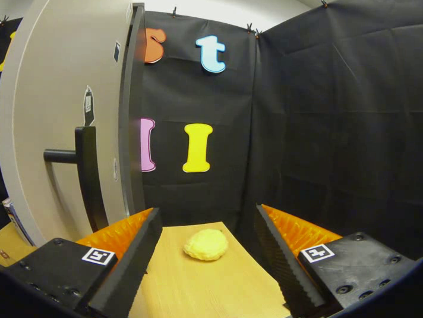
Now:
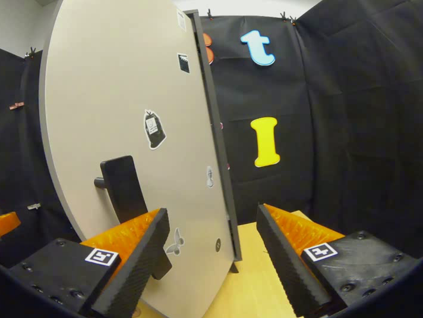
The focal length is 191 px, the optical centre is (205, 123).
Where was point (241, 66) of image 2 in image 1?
[188, 68]
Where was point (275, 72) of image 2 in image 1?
[222, 80]
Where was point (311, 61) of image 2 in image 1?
[262, 76]
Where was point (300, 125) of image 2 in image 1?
[237, 137]
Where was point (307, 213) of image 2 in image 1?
[233, 225]
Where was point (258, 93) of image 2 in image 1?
[199, 99]
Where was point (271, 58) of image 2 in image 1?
[222, 66]
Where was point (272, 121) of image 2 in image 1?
[208, 128]
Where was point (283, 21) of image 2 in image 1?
[247, 32]
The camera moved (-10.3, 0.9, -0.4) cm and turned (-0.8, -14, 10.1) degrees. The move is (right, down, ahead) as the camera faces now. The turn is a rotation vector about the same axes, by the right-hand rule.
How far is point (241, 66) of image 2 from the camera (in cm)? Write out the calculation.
In image 1: (188, 68)
Lens distortion: too large to triangulate
Depth ~ 99.3 cm
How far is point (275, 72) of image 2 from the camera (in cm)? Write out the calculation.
In image 1: (222, 80)
Lens distortion: too large to triangulate
Depth ~ 101.3 cm
